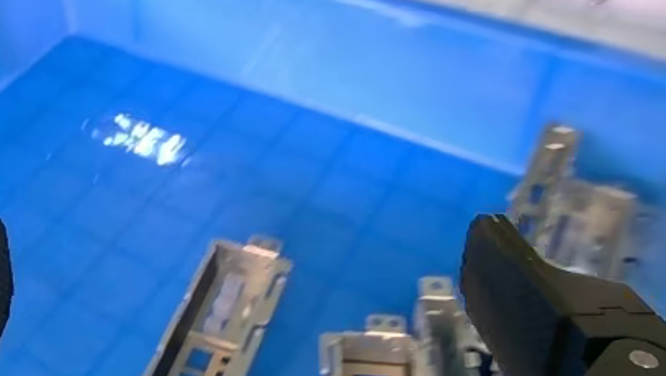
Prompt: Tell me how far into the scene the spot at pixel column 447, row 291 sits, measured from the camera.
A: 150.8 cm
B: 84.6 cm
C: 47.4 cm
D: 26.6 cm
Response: D: 26.6 cm

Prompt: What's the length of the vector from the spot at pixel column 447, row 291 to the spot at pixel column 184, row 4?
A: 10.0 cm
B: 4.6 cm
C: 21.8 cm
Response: C: 21.8 cm

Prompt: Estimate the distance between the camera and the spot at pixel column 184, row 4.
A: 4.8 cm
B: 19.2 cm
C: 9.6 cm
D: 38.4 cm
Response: D: 38.4 cm

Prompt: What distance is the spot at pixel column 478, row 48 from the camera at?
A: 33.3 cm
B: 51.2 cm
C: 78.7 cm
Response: A: 33.3 cm

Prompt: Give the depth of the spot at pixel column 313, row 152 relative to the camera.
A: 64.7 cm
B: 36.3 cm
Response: B: 36.3 cm

